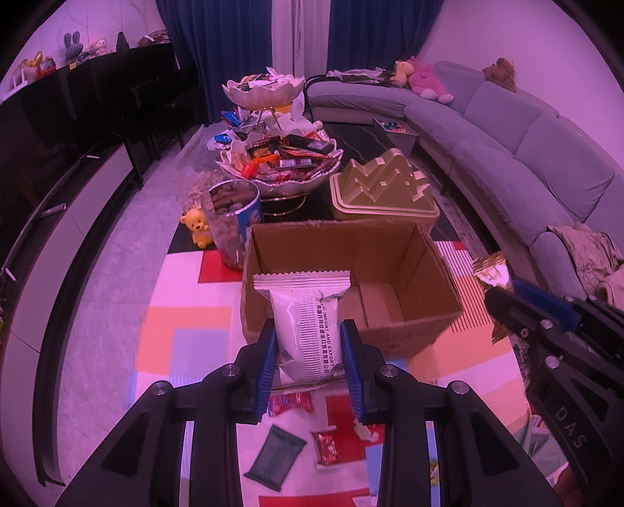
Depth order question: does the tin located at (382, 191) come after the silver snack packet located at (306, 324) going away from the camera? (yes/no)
yes
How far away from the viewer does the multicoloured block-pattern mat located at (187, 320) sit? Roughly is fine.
0.37m
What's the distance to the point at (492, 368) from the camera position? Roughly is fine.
0.31m
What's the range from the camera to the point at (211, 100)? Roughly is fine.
1.89m
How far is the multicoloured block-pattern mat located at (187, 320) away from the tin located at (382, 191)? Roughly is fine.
0.40m
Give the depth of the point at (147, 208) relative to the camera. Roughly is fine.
1.21m
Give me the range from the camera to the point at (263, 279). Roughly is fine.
0.12m
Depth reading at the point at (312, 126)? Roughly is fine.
0.69m
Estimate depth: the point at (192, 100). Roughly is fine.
1.61m
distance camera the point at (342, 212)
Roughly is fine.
0.39m
